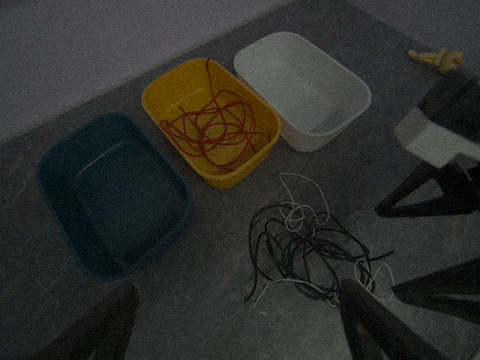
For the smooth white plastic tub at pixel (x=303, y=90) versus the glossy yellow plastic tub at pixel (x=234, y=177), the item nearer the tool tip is the glossy yellow plastic tub.
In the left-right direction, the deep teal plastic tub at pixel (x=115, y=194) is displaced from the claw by 20.5 centimeters to the left.
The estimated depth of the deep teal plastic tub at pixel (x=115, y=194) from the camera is 35.9 centimeters.
